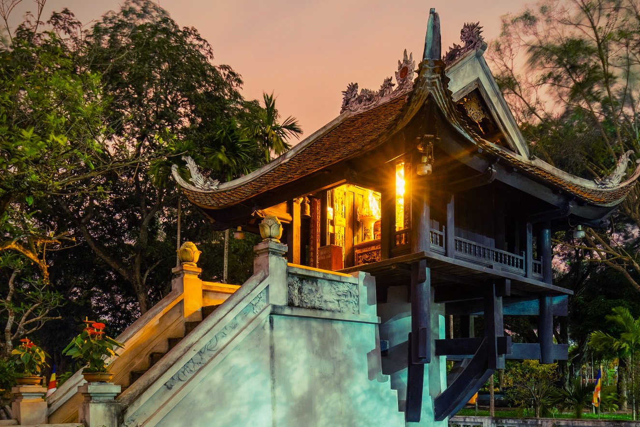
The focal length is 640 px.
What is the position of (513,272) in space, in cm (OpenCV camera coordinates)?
(339, 103, 1101)

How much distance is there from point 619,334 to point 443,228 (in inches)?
742

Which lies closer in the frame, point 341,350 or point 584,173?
point 341,350

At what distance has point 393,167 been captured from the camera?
33.5 ft

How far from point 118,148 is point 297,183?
117 inches

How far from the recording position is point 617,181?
1238cm

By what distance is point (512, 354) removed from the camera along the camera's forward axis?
35.0ft

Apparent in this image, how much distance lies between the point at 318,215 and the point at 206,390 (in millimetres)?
5134

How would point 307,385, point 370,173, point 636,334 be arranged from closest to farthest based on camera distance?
point 307,385 → point 370,173 → point 636,334

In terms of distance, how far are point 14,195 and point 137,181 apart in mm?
16326

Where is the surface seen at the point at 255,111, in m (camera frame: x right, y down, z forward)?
(-2.36, -3.75, 24.09)

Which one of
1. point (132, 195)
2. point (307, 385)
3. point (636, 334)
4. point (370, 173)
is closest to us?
point (307, 385)

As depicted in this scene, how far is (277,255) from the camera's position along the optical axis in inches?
349

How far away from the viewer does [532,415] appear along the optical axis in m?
20.9

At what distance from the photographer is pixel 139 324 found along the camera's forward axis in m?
9.81

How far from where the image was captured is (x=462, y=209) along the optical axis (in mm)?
11047

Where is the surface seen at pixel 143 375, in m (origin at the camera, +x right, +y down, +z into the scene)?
(-2.02, 1.86, 7.38)

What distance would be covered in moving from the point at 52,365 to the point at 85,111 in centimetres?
2481

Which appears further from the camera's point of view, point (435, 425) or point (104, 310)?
point (104, 310)

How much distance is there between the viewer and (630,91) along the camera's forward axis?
19281mm

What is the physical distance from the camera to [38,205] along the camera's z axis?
940 inches

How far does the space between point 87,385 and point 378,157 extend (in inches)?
203

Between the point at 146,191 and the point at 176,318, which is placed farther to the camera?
the point at 146,191
